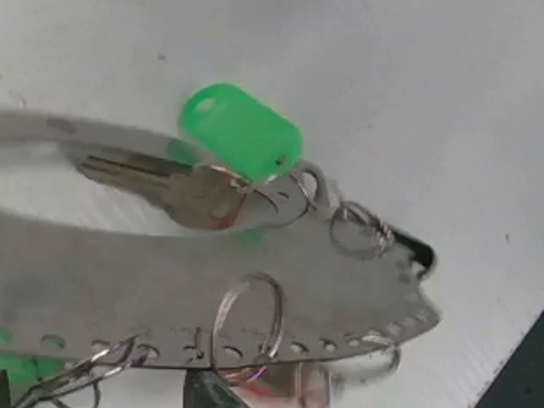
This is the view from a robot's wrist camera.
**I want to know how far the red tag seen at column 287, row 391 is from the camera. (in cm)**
It's 25.9 cm away.

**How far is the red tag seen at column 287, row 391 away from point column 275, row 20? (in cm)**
Just about 13.8 cm.

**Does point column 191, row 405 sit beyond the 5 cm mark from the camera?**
Yes.

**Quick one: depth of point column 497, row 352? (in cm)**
I'd estimate 31.8 cm.

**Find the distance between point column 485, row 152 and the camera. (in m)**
It's roughly 0.346 m from the lens.

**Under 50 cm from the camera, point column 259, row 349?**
Yes.

